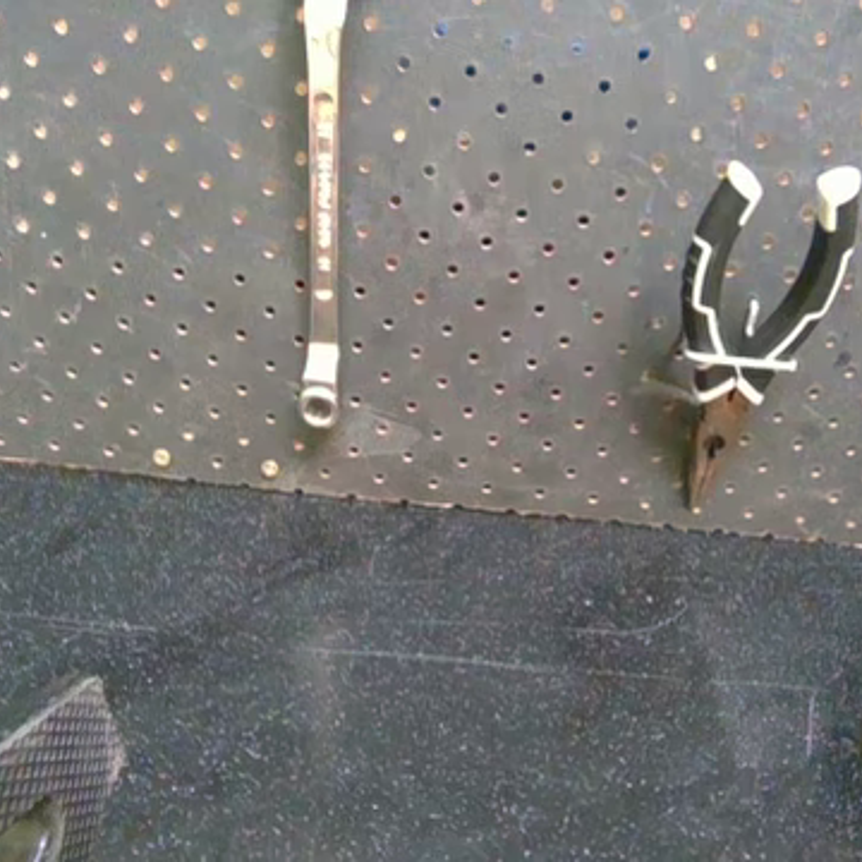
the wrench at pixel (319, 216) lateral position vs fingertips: 7.6 centimeters left
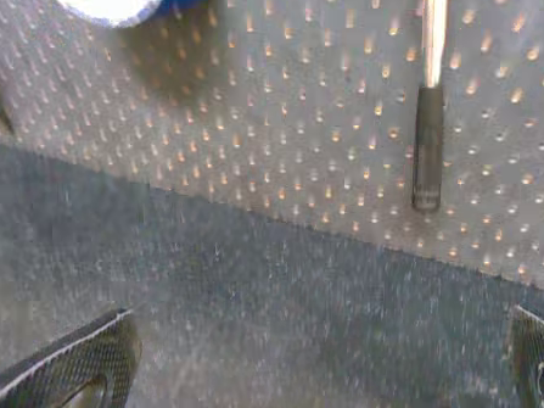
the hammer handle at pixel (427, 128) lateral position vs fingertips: 6.2 centimeters right
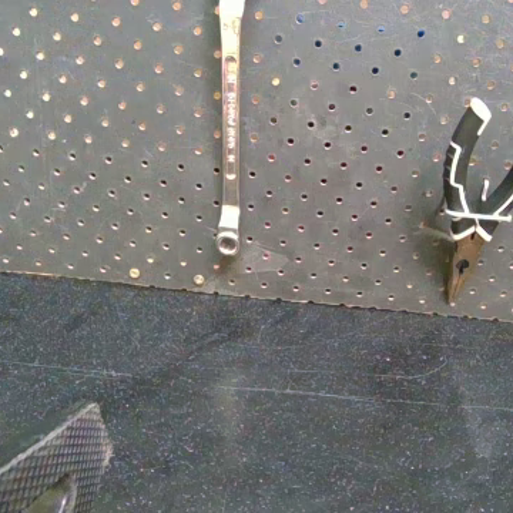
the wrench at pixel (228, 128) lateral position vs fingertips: 7.6 centimeters left
